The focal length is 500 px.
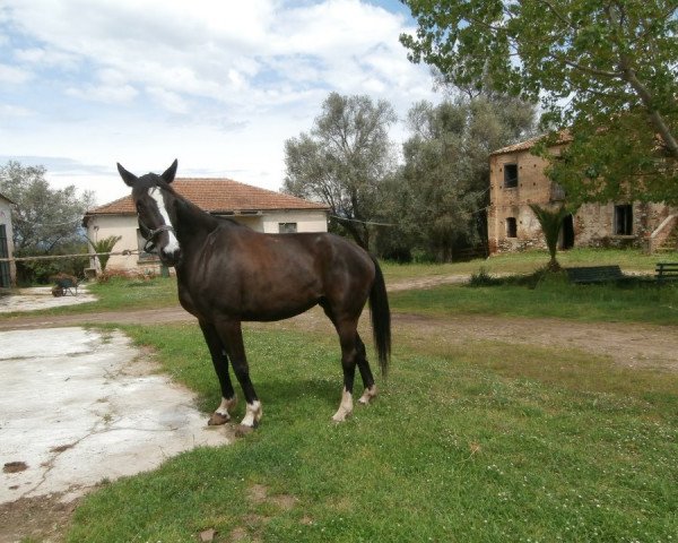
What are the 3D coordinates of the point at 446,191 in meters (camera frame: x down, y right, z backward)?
(-5.02, 6.79, -31.64)

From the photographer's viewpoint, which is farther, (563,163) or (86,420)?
(563,163)

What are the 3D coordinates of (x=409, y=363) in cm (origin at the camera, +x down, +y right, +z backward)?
(127, 98, -696)

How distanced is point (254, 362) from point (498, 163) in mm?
28496

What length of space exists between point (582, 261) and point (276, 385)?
870 inches

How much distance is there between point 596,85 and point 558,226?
730cm

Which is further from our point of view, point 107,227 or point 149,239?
point 107,227

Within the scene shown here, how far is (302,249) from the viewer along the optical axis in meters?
4.94

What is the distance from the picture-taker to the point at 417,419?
4.58m

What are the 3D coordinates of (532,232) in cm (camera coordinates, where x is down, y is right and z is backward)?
(-240, 1192, -3092)

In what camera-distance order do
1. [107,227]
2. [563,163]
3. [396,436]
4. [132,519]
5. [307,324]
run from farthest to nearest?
[107,227] > [563,163] > [307,324] > [396,436] > [132,519]

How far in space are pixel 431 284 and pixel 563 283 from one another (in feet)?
16.6

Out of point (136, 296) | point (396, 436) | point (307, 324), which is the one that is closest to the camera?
point (396, 436)

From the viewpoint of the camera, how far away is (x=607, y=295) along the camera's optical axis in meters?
13.6

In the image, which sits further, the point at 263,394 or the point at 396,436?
the point at 263,394

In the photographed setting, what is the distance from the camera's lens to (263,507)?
3160mm

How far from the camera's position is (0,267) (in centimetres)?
2319

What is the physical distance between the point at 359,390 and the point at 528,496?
2661 millimetres

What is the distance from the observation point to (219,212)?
28.3 m

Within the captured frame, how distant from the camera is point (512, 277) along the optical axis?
725 inches

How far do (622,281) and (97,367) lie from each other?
1474cm

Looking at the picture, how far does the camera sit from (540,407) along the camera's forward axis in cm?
493

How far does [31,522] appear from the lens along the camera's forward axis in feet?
10.3
